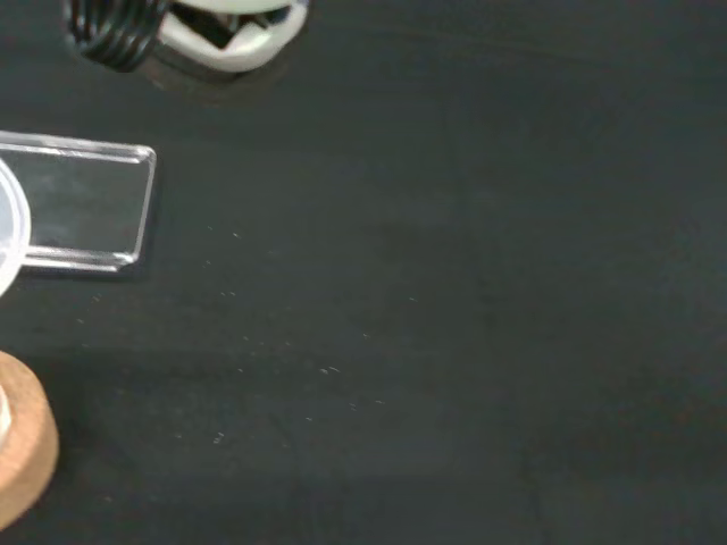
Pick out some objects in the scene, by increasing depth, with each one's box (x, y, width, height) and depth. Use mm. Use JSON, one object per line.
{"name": "clear round plastic lid", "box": [0, 159, 31, 136], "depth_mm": 208}
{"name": "brown tape roll", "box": [0, 353, 59, 178], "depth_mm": 283}
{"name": "clear plastic tray", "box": [0, 132, 157, 140], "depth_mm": 411}

